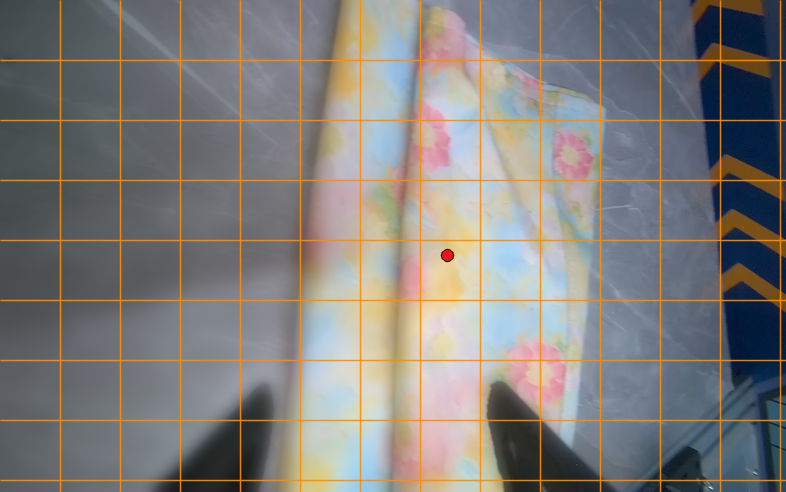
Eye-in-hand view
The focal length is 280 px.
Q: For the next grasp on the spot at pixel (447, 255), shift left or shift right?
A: Pretty sure it's right.
